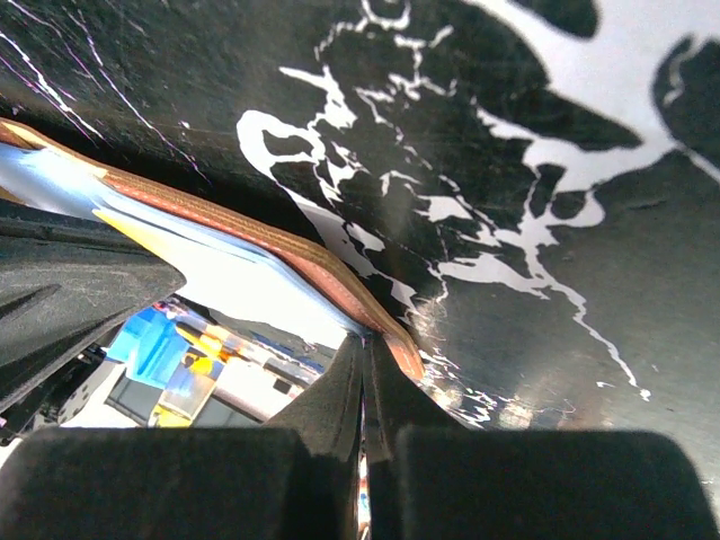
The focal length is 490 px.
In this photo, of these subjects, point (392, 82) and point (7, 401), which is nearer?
point (392, 82)

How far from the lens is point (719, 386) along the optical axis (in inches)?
2.91

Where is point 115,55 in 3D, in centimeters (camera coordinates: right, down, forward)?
(-3.6, -3.1, 7.2)

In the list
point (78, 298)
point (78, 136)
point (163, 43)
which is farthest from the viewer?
point (78, 298)

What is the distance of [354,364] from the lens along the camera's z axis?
0.365 feet

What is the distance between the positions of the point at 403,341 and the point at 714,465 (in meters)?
0.079

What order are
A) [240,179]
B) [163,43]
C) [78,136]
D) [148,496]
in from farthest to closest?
[78,136] → [240,179] → [163,43] → [148,496]

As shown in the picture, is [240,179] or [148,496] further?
[240,179]

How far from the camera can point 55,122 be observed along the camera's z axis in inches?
4.65

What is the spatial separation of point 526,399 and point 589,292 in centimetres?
8.6

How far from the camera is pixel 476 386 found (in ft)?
0.523

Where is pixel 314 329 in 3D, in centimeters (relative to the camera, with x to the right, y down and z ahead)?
(-1.4, 1.9, 15.7)

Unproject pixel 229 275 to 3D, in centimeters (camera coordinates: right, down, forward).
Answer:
(-3.5, 0.2, 13.1)

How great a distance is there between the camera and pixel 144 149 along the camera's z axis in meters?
0.104

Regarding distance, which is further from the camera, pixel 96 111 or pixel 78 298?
pixel 78 298

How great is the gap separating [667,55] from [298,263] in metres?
0.078

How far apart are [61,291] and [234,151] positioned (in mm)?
91

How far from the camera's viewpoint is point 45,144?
0.116 metres

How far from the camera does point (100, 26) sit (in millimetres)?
67

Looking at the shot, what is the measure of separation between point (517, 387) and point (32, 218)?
0.472 ft

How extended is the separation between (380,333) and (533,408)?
5.9 cm

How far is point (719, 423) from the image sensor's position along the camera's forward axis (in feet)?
0.288

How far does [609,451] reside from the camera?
0.032 m
